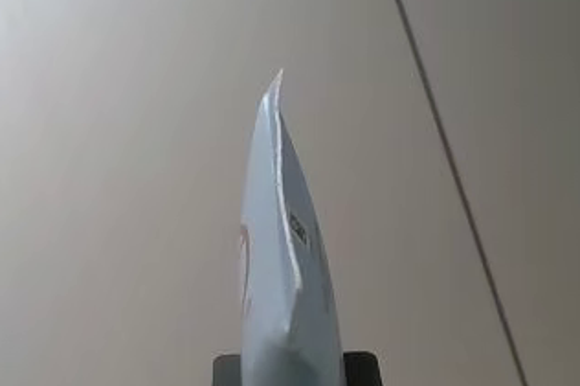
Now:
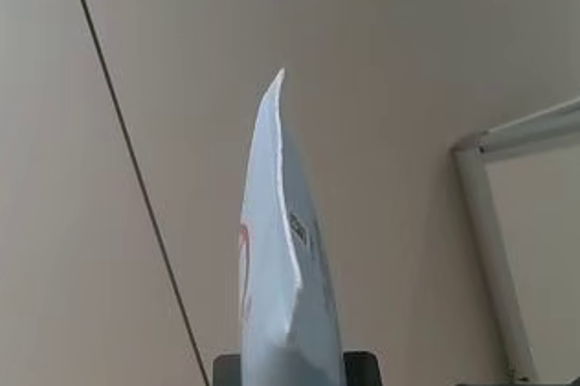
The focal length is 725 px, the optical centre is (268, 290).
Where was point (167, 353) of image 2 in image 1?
[481, 331]
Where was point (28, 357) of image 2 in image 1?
[360, 333]
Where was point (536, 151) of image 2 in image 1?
out of view
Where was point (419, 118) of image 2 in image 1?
out of view
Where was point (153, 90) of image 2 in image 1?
[464, 83]
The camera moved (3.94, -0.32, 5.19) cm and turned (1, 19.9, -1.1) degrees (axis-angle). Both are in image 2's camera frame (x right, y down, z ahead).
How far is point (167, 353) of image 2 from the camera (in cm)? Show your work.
Match in image 1: (481, 331)
Lens distortion: small
Corrected for the turn = (481, 331) rotated by (-1, -19.9, 1.1) degrees = (222, 344)
Shift in x = 222 − 167 = 55 px
Pixels from centre = 222 − 268 = -46 px
Depth = (focal length × move right − pixels from centre × move ahead) ÷ shift = (725 × 3.94 − (-46) × 5.19) ÷ 55 = (2856.5 − (-238.74)) ÷ 55 = 3095.24 ÷ 55 = 56.3 cm
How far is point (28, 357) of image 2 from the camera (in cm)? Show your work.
Match in image 1: (360, 333)
Lens distortion: small
Corrected for the turn = (360, 333) rotated by (-1, -19.9, 1.1) degrees = (104, 346)
Shift in x = 104 − 28 = 76 px
Pixels from centre = 104 − 268 = -164 px
Depth = (focal length × move right − pixels from centre × move ahead) ÷ shift = (725 × 3.94 − (-164) × 5.19) ÷ 76 = (2856.5 − (-851.16)) ÷ 76 = 3707.66 ÷ 76 = 48.8 cm
